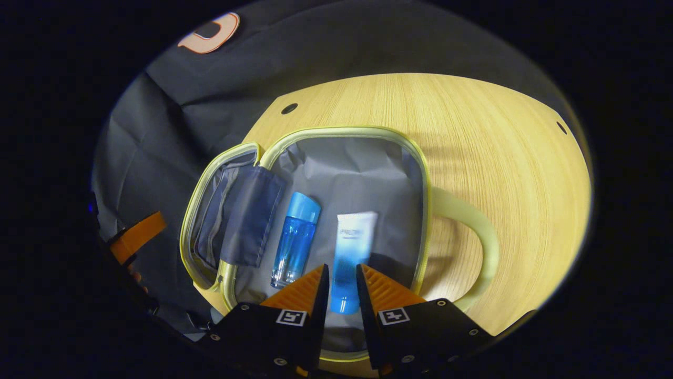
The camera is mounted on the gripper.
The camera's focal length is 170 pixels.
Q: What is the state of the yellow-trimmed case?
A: The case is open.
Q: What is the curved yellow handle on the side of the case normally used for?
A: Carrying the case.
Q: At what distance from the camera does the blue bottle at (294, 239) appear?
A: 7.5 in
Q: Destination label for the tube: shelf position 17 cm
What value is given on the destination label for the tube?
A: The value given on the label is 17 cm.
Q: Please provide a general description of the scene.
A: A yellow-trimmed case with a grey lining rests on a light wood-grain surface, and it holds a blue bottle and a white-and-blue tube. Two black and orange gripper fingers extend into view from the bottom. Dark fabric is visible in the background.
